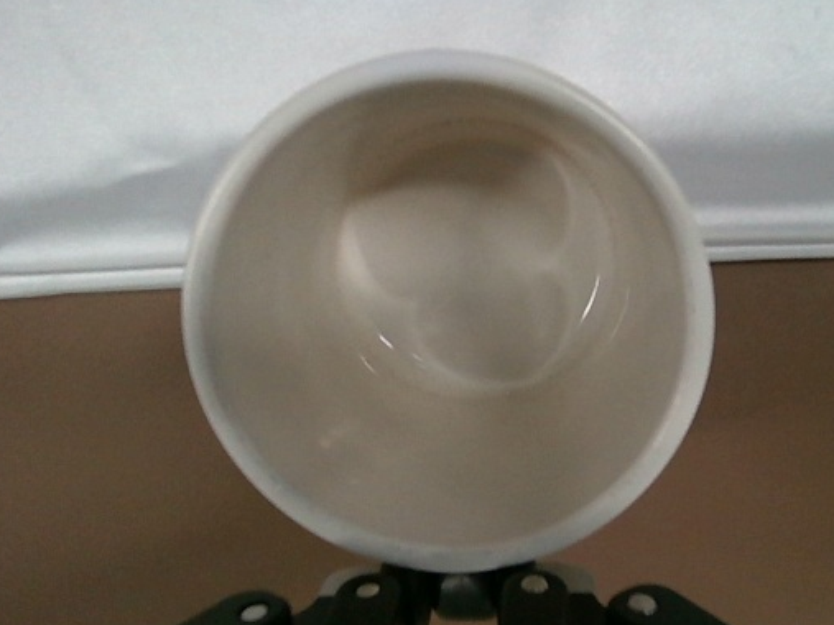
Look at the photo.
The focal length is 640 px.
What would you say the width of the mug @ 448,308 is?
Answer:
0.095 m
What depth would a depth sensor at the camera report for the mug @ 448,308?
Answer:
0.186 m
